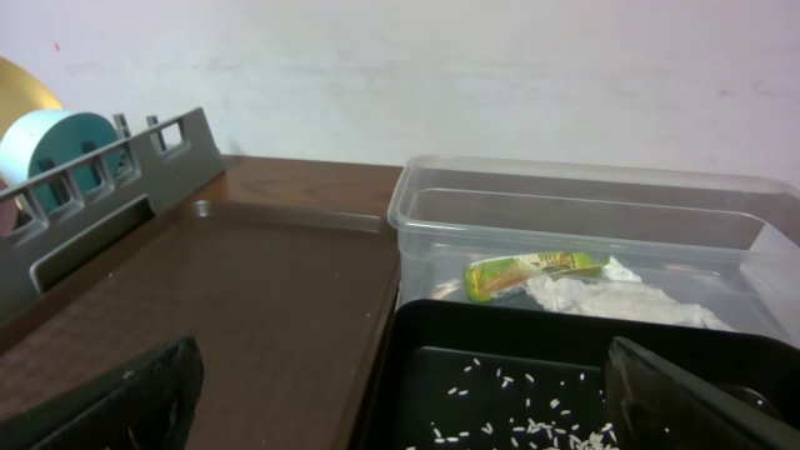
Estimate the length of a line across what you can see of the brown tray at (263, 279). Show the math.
Actual size ≈ 30.4 cm
Edges: (31, 309), (377, 341)
Size in pixels = √((377 − 31)² + (341 − 309)²) = 347 px
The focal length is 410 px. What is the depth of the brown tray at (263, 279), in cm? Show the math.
Distance = focal length × actual size / size in pixels = 410 × 30.4 / 347 = 35.9 cm
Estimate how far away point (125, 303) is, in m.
0.362
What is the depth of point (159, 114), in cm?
66.6
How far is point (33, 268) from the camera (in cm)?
35.9
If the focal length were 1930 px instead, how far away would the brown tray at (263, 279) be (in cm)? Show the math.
Distance = focal length × actual size / size in pixels = 1930 × 30.4 / 347 = 169.1 cm
